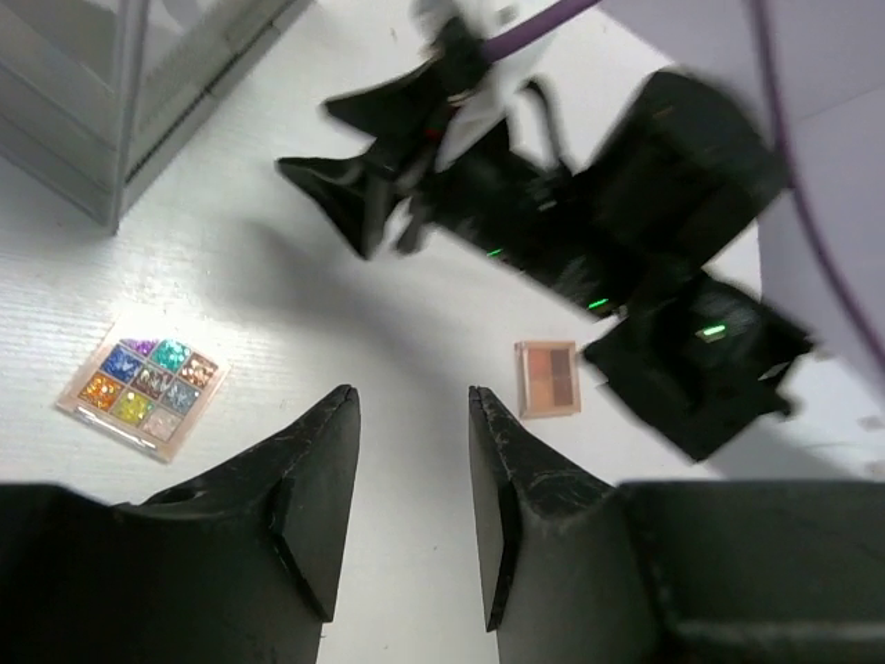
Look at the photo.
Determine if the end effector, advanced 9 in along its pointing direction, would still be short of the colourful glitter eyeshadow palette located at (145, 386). no
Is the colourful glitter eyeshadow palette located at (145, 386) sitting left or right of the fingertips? left
